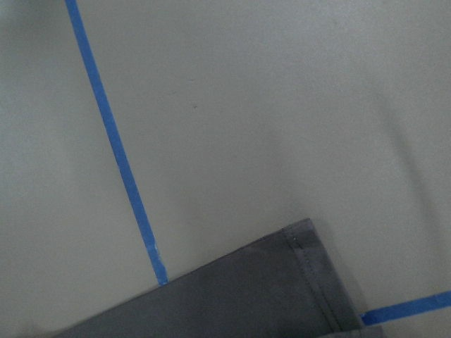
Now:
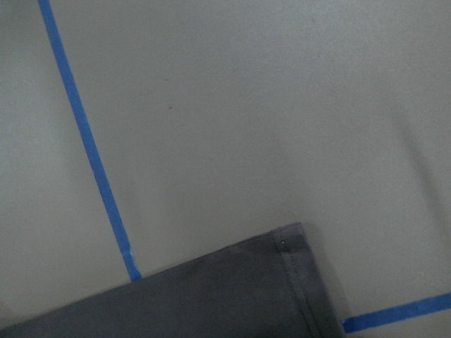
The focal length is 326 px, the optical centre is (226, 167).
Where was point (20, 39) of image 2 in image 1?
[48, 40]
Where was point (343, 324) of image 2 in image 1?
[362, 317]
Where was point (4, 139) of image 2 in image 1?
[31, 136]
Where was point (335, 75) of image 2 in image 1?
[356, 76]
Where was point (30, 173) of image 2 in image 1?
[56, 170]
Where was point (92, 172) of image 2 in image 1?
[117, 169]
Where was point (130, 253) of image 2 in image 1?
[155, 247]
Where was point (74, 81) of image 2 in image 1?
[100, 81]
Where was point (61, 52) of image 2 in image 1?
[88, 53]
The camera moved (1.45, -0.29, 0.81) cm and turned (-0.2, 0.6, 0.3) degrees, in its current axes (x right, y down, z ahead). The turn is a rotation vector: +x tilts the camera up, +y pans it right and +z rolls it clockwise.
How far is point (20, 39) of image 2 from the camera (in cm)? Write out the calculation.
Same point in image 1: (48, 40)
Lens distortion: small
Corrected for the turn = (48, 40) rotated by (0.2, -0.6, -0.3) degrees = (43, 39)
Shift in x = 43 - 20 = 23 px
Pixels from centre = 43 - 226 = -183 px
Depth = (focal length * move right - pixels from centre * move ahead) / shift = (326 * 1.45 - (-183) * 0.81) / 23 = (472.7 - (-148.23)) / 23 = 620.93 / 23 = 27.0 cm
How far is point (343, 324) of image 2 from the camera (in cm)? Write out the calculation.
Same point in image 1: (362, 317)
Lens distortion: small
Corrected for the turn = (362, 317) rotated by (0.2, -0.6, -0.3) degrees = (359, 314)
Shift in x = 359 - 343 = 16 px
Pixels from centre = 359 - 226 = 133 px
Depth = (focal length * move right - pixels from centre * move ahead) / shift = (326 * 1.45 - 133 * 0.81) / 16 = (472.7 - 107.73) / 16 = 364.97 / 16 = 22.8 cm
